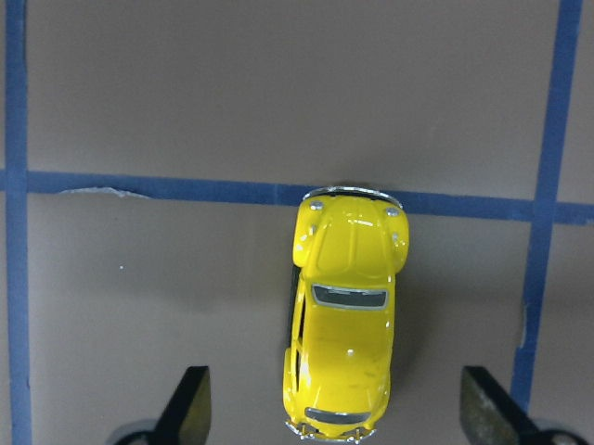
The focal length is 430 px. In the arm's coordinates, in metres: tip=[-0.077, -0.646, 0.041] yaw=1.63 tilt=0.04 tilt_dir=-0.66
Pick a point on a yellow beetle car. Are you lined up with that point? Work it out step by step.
Yellow beetle car: pixel (344, 316)
Where the gripper would land: (331, 367)
Gap right in the picture ≈ 0.005 m
Gap up in the picture ≈ 0.020 m
Picture right, in the arm's axes = (cos(yaw), sin(yaw)) = (cos(1.63), sin(1.63)) = (-0.059, 0.998)
Picture up, in the arm's axes = (-sin(yaw), cos(yaw)) = (-0.998, -0.059)
Move = gap right × picture right + gap up × picture up = 0.005 × (-0.059, 0.998) + 0.020 × (-0.998, -0.059) = (-0.020, 0.004) m
Target = tip + move = (-0.077, -0.646) + (-0.020, 0.004) = (-0.097, -0.642) m
Distance to move = √((-0.020)² + 0.004²) = 0.02040 m
Lined up (within 0.02 m)? 0.02040 ≥ 0.02, so no
